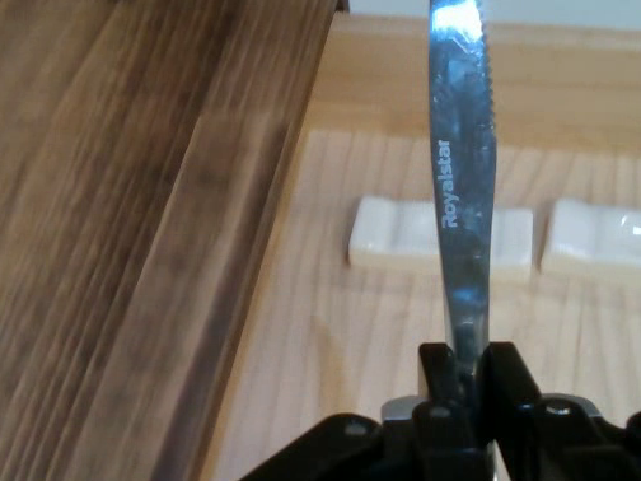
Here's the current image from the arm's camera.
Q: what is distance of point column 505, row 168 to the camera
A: 0.496 m
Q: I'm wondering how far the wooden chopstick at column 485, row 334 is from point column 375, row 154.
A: I don't see the wooden chopstick anywhere in the frame.
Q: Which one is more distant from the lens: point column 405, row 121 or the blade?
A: point column 405, row 121
